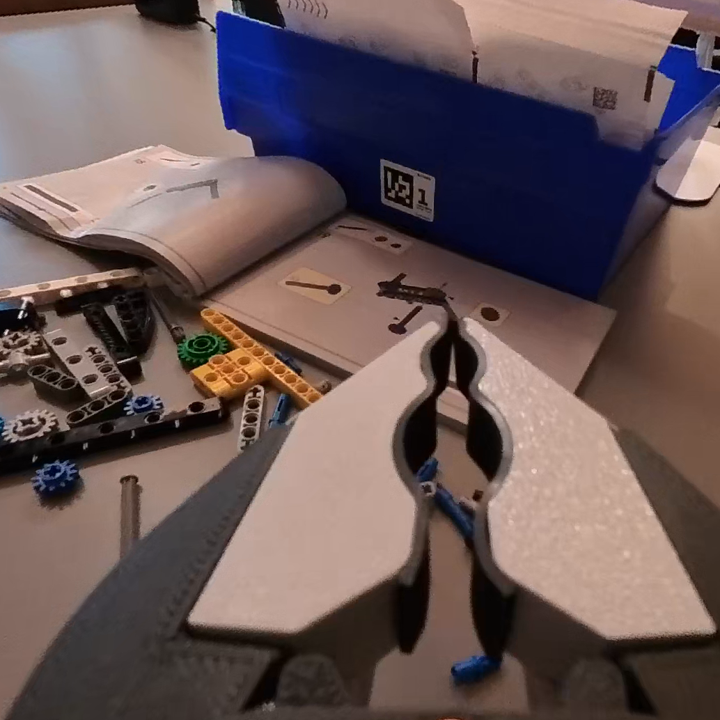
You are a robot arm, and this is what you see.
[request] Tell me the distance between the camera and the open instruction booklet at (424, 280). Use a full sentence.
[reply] The open instruction booklet at (424, 280) sits 32.0 centimetres from the camera.
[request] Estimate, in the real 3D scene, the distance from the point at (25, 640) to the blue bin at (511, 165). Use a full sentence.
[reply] The point at (25, 640) and the blue bin at (511, 165) are 27.7 centimetres apart.
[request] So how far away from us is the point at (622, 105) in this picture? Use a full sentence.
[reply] The point at (622, 105) is at a depth of 24.0 centimetres.
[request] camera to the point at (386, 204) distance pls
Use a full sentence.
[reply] Along the camera's viewing axis, the point at (386, 204) is 36.8 centimetres out.
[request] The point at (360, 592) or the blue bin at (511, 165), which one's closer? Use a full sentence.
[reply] The blue bin at (511, 165) and the point at (360, 592) differ in depth, and the closer of them is the point at (360, 592).
